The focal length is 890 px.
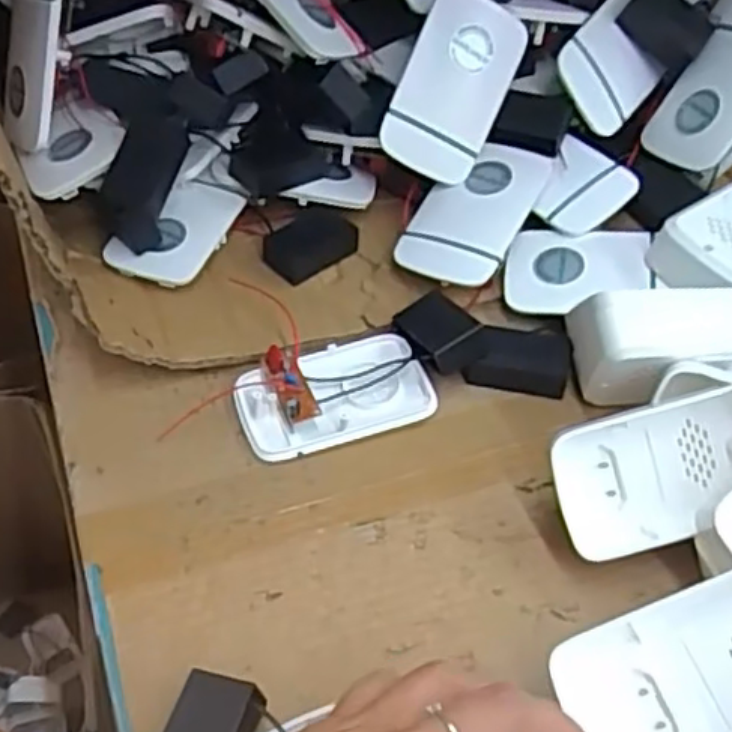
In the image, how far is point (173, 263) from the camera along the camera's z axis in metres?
0.48

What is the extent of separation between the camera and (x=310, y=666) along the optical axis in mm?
363

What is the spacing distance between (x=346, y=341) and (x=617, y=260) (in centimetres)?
15.5

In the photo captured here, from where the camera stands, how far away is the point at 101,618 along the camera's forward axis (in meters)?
0.37

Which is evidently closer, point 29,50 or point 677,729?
point 677,729

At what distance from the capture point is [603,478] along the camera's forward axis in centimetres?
40.6

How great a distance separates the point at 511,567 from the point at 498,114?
264mm

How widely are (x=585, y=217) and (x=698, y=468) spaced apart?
6.65 inches

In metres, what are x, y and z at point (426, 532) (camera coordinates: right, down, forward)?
(0.027, 0.077, 0.407)

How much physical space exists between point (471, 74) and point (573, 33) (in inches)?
2.84

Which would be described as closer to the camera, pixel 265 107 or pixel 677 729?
pixel 677 729

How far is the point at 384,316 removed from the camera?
19.61 inches

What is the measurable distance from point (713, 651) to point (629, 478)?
0.09 meters

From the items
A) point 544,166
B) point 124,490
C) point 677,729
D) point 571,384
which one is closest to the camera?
point 677,729

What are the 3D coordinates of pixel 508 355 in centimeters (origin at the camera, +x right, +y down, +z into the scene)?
(7.1, -0.4, 45.5)

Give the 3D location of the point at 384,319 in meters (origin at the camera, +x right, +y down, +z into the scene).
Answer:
(0.009, -0.025, 0.499)

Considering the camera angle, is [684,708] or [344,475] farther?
[344,475]

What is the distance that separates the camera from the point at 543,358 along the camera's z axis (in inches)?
17.96

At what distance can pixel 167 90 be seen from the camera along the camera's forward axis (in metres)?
0.47

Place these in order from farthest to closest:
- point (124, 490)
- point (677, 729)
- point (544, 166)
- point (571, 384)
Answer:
point (544, 166), point (571, 384), point (124, 490), point (677, 729)

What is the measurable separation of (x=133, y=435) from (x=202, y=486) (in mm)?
47

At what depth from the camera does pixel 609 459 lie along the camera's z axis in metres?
0.41

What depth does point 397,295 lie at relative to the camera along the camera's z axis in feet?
1.66
